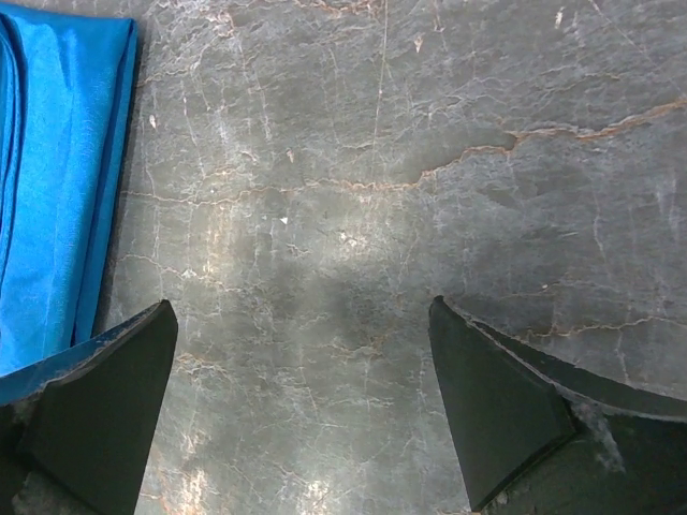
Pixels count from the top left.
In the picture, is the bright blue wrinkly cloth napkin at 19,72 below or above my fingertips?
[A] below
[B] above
B

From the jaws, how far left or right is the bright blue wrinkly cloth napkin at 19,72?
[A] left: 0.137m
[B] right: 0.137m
A

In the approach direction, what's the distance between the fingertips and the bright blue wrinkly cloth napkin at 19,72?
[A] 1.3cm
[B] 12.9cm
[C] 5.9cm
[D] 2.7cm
B

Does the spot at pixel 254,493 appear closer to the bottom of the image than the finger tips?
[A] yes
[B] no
A

